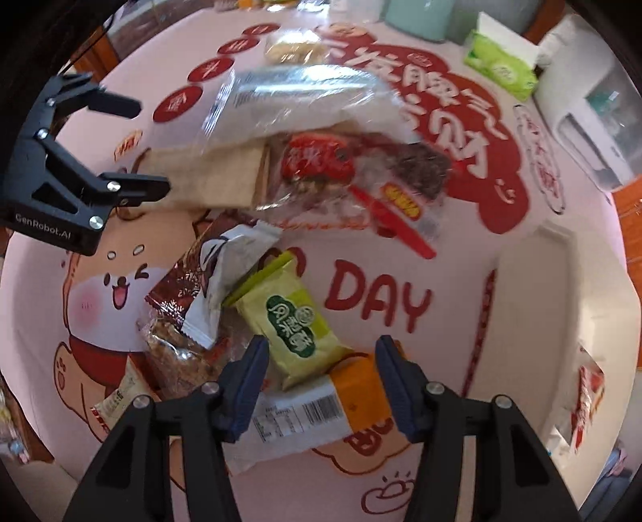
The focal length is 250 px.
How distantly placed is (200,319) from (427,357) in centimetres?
14.0

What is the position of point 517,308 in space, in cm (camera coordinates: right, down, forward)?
(13.2, 2.1, 12.6)

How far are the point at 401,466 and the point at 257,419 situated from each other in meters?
0.11

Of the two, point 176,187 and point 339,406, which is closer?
point 339,406

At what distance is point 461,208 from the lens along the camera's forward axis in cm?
17.0

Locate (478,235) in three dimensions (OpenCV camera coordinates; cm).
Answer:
(12.7, -3.3, 16.7)

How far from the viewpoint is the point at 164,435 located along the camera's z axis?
0.06m

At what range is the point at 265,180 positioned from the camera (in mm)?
149

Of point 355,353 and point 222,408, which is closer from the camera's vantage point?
point 222,408

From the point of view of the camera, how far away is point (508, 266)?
147 millimetres

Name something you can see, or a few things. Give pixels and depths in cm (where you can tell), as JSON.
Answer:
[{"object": "orange-and-white packet", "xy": [353, 381], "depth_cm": 12.5}, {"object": "bread pack", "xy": [216, 176], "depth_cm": 14.5}, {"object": "brown-and-white wrapper", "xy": [216, 273], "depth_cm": 11.8}, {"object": "white bin", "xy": [562, 301]}, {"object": "red date bag", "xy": [316, 160], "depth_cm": 13.5}, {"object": "green pastry packet", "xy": [297, 325], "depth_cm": 13.0}]

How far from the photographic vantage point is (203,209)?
152 millimetres

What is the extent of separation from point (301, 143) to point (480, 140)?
0.20m

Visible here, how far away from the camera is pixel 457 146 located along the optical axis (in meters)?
0.18

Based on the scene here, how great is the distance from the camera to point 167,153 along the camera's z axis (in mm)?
146

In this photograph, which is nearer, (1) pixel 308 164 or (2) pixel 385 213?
(1) pixel 308 164

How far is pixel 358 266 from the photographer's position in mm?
155

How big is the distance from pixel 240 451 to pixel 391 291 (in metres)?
0.14
